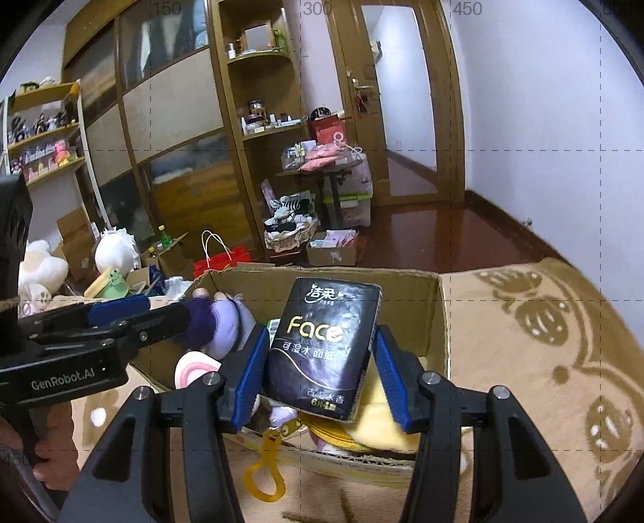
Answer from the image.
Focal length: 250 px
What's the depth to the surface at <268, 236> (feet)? 4.0
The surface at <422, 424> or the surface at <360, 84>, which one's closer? surface at <422, 424>
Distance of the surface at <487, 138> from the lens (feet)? 4.2
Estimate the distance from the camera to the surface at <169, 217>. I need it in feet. 4.5
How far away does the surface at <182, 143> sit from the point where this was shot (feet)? 3.5
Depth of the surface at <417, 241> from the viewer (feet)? 4.6
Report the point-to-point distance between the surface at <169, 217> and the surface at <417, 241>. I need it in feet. 5.1
